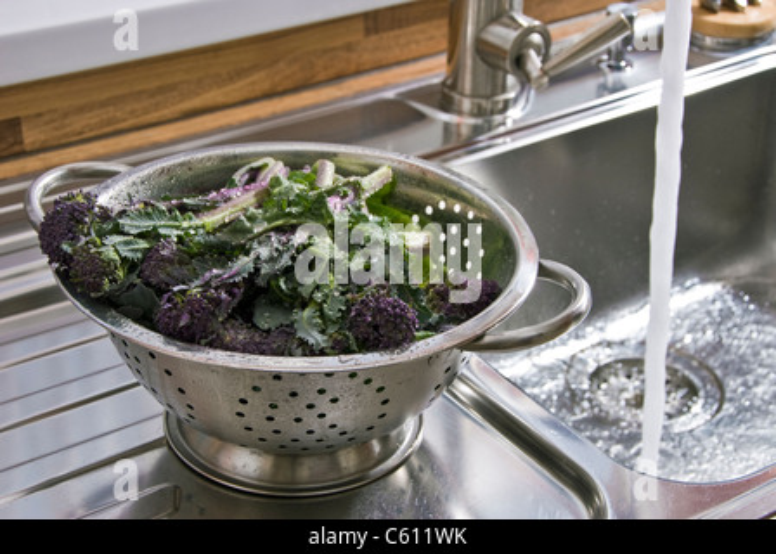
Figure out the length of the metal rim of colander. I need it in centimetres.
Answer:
roughly 22.0 centimetres
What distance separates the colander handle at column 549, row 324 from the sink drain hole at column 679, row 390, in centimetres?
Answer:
roughly 41.3 centimetres
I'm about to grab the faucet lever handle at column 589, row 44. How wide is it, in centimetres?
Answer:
roughly 1.5 centimetres
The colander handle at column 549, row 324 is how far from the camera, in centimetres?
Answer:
roughly 80.8 centimetres
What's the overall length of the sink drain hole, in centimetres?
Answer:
roughly 9.4 centimetres
